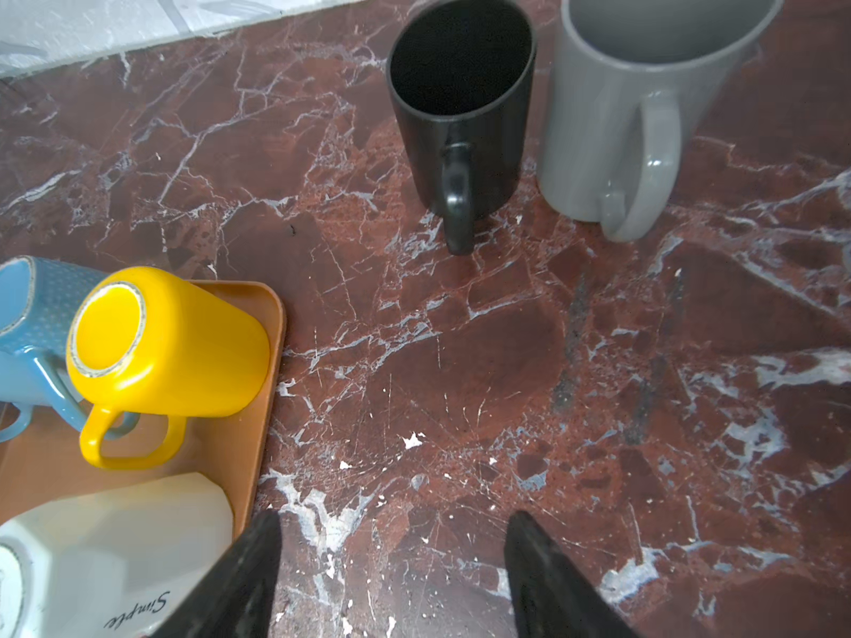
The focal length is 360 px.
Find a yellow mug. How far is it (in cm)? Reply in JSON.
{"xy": [168, 353], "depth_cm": 19.6}
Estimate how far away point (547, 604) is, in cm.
6.9
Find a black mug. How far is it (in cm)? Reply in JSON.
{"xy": [462, 54], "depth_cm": 22.4}
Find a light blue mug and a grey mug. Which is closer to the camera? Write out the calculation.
Light blue mug: pixel (30, 295), depth ≈ 21.5 cm
Grey mug: pixel (619, 169), depth ≈ 19.0 cm
Compare the depths: 19.0 < 21.5
Closer: grey mug
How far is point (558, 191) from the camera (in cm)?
23.6
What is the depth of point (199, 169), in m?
0.363
